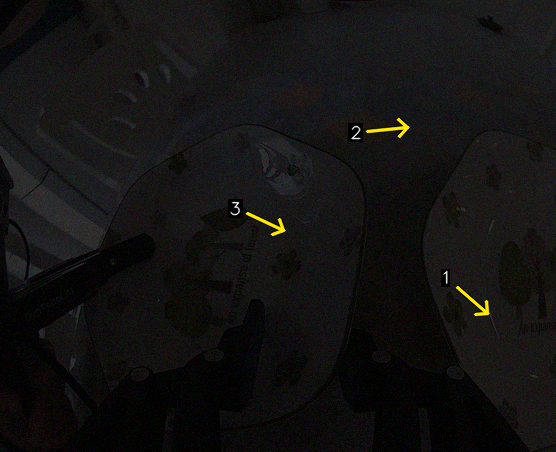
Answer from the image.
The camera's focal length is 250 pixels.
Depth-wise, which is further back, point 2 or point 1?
point 2

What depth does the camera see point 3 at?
approx. 146 mm

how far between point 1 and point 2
approx. 151 mm

